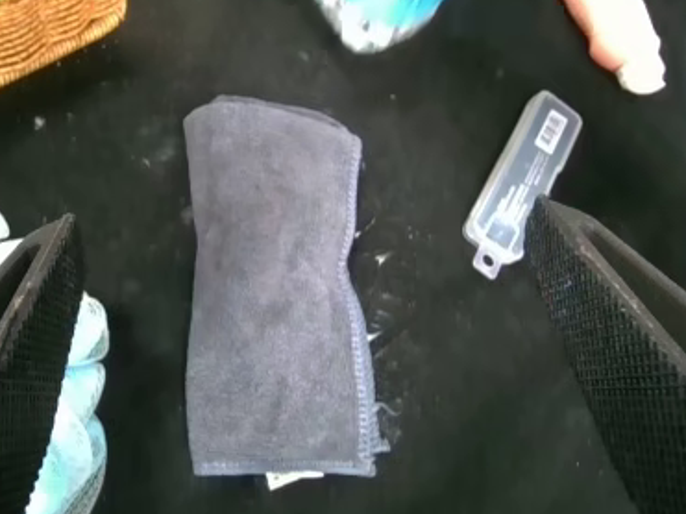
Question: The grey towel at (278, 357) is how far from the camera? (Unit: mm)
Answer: It's 272 millimetres away.

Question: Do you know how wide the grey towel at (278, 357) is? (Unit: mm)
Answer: It's about 76 millimetres across.

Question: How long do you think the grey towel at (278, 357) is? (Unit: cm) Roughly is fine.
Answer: I'd say 17 centimetres.

